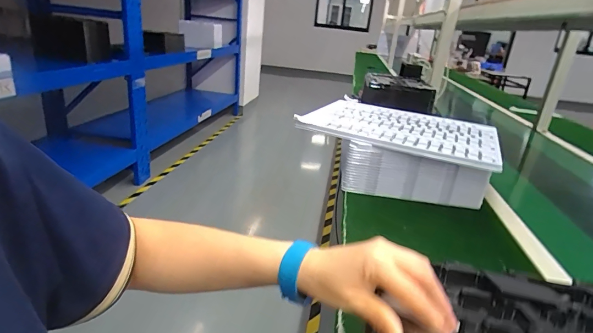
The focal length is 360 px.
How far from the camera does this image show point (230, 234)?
0.387 m

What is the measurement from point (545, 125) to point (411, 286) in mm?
1496

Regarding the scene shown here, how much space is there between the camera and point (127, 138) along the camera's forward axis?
2.207 meters

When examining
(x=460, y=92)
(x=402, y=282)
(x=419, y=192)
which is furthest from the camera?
(x=460, y=92)

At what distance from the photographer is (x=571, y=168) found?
125.0cm

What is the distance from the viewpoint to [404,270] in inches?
11.99

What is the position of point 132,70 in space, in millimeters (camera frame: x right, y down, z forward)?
(-906, -534, 2004)

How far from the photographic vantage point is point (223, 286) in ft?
1.244

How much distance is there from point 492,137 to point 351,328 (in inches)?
23.78

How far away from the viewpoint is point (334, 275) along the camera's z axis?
1.035ft

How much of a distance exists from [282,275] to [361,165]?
0.431 meters

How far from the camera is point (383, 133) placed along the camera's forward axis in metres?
0.766

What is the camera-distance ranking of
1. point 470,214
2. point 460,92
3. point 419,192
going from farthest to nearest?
1. point 460,92
2. point 419,192
3. point 470,214

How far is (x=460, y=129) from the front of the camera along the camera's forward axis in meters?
0.841

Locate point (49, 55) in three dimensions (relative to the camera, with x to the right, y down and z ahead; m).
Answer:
(-1.300, -0.583, 1.904)

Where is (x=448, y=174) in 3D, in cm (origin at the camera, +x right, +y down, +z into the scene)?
(31.3, 1.6, 74.7)

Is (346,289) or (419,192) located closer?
(346,289)

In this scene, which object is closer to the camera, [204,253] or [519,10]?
[204,253]

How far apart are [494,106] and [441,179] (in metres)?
1.520

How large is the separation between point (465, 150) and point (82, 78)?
2044 millimetres

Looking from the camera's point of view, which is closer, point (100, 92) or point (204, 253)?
point (204, 253)

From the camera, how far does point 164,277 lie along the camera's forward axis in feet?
1.244

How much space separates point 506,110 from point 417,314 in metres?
2.008
